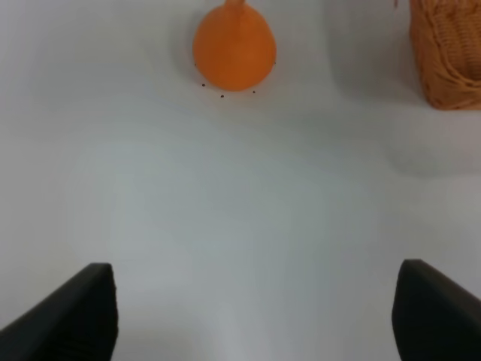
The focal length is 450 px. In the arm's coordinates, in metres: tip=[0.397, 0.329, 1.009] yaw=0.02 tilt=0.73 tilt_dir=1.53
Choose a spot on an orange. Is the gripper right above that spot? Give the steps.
Orange: at (234, 41)
Going straight down, the gripper lands at: (231, 326)
Gap right in the picture ≈ 0.002 m
Gap up in the picture ≈ 0.247 m
Picture right, in the arm's axes = (cos(yaw), sin(yaw)) = (cos(0.02), sin(0.02)) = (1.000, 0.020)
Picture up, in the arm's axes = (-sin(yaw), cos(yaw)) = (-0.020, 1.000)
Move = gap right * picture right + gap up * picture up = 0.002 * (1.000, 0.020) + 0.247 * (-0.020, 1.000) = (-0.003, 0.247) m
Target = tip + move = (0.397, 0.329) + (-0.003, 0.247) = (0.394, 0.576) m
Distance to move = sqrt((-0.003)^2 + 0.247^2) = 0.247 m
Lined up (within 0.02 m)? 0.247 >= 0.02, so no
